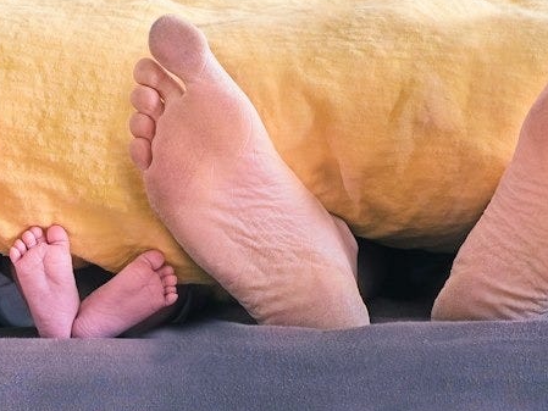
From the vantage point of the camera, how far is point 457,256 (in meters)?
0.97

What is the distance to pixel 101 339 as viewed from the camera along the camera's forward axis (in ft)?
2.86

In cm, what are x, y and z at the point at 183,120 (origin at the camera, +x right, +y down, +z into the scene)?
(-7, -6, 90)

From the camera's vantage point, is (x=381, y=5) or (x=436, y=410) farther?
(x=381, y=5)

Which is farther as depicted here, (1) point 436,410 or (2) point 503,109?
(2) point 503,109

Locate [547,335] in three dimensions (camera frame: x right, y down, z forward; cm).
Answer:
(18, 9, 82)

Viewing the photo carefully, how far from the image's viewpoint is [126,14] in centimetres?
102

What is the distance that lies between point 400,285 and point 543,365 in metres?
0.36

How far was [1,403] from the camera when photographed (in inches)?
30.3

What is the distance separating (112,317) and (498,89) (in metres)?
0.36

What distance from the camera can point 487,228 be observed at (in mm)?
938

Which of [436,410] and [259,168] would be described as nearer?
[436,410]

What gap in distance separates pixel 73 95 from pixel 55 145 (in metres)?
0.04

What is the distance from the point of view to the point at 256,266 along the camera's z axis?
93cm

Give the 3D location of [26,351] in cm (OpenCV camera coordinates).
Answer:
(-17, 10, 83)

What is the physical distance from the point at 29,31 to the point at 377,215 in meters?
0.33

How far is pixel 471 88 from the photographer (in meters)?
0.97

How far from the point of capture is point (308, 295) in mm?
931

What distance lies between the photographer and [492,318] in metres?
0.95

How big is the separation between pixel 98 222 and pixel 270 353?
9.1 inches

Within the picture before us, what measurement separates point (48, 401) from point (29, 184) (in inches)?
9.2
